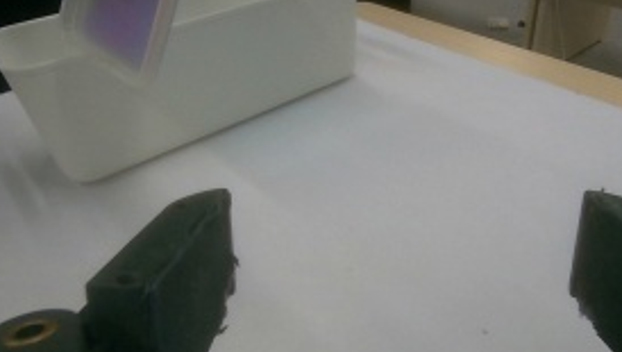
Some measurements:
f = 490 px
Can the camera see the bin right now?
Yes
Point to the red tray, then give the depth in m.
No red tray in this image
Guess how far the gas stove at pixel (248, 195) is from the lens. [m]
Not in frame
